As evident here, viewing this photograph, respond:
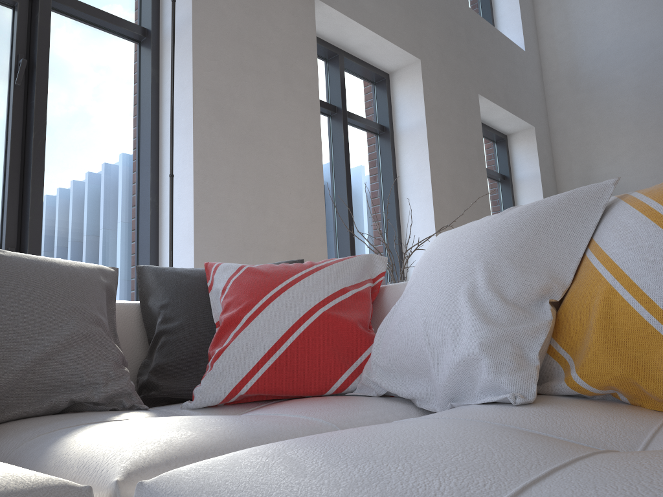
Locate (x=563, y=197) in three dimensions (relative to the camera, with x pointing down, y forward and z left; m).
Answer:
(-0.10, 1.11, -0.45)

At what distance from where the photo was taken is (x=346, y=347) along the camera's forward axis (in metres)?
1.35

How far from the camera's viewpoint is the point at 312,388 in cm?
132

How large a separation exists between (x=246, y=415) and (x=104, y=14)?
9.52 ft

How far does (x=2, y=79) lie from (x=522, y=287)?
112 inches

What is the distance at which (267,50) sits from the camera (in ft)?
11.8

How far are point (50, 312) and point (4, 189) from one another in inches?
71.7

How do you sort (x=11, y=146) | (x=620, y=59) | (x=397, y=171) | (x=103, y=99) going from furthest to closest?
(x=620, y=59) > (x=397, y=171) > (x=103, y=99) > (x=11, y=146)

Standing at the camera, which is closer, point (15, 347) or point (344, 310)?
point (15, 347)

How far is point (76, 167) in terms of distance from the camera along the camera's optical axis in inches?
120

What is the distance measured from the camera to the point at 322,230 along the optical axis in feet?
12.1

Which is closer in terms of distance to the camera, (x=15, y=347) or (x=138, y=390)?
(x=15, y=347)

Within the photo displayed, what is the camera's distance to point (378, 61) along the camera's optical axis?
16.2 feet

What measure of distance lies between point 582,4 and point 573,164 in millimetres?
1938

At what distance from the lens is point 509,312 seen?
0.99 m

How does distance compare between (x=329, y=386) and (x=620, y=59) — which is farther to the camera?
(x=620, y=59)

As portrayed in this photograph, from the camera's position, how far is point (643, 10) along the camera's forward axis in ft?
20.9

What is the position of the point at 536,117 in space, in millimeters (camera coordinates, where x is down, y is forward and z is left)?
(-1532, 6708, -2394)

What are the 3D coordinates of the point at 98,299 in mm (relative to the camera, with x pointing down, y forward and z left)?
(126, 1421, 576)

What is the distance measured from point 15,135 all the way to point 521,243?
2.62 metres

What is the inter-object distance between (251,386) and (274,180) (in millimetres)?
2262

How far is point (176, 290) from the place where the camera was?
164 centimetres

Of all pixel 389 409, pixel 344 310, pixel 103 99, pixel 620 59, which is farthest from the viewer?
pixel 620 59
